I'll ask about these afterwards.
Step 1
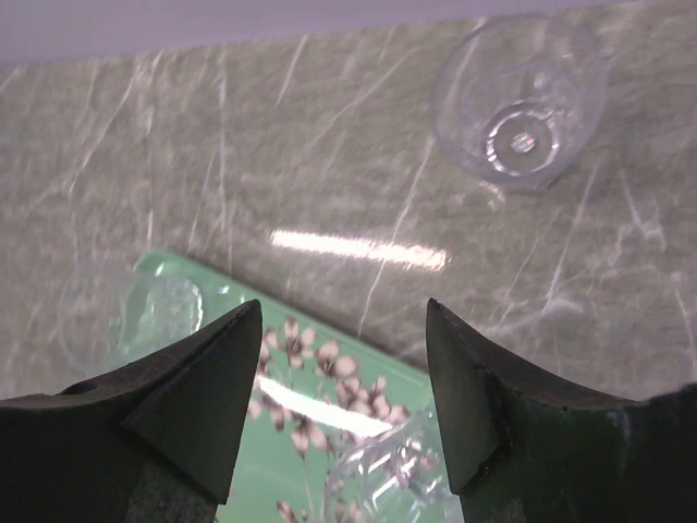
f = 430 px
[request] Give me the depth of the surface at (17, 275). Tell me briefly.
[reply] Its depth is about 542mm.
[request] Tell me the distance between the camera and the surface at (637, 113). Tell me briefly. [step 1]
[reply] Around 263mm.
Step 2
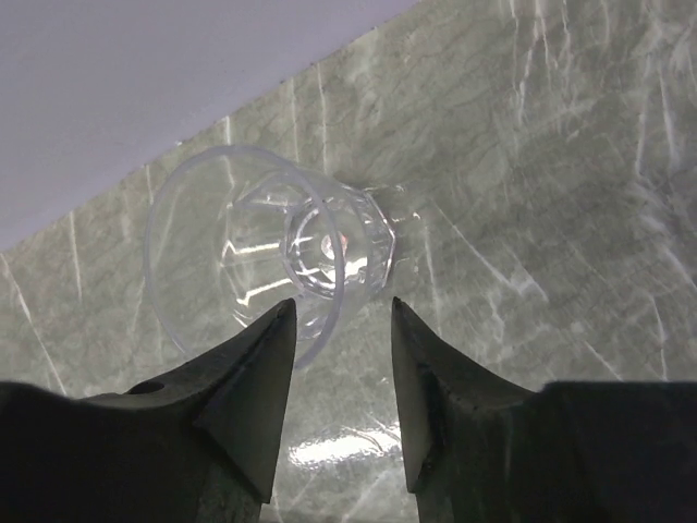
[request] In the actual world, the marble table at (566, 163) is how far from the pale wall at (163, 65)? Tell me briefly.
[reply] Around 189mm.
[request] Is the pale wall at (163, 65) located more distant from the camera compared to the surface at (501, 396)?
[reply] yes
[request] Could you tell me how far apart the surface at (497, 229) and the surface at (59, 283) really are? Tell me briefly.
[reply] roughly 313mm
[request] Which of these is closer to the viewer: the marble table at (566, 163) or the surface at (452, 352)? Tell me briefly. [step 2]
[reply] The surface at (452, 352) is in front.
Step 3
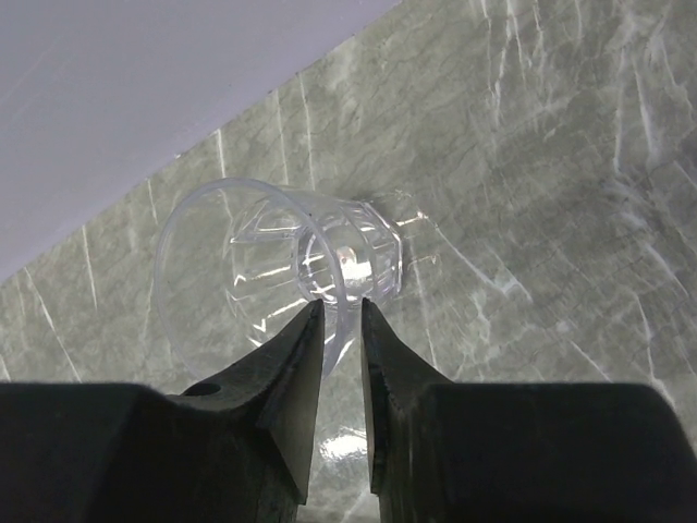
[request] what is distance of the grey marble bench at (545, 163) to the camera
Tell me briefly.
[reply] 185mm or so.
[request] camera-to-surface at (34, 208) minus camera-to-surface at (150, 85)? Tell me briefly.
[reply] About 79mm further away.
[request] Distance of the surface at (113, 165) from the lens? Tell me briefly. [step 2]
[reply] The camera is 274mm from the surface at (113, 165).
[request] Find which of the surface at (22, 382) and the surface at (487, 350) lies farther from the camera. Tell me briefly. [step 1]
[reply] The surface at (22, 382) is the more distant one.
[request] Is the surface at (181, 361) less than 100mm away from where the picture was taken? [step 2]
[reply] no
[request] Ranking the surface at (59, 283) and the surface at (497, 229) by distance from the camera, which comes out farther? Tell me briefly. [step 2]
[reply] Farther: the surface at (59, 283)
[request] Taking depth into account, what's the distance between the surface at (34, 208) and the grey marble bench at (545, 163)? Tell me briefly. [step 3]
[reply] Around 316mm, point to point.
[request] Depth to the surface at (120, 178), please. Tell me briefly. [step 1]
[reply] Roughly 463mm.
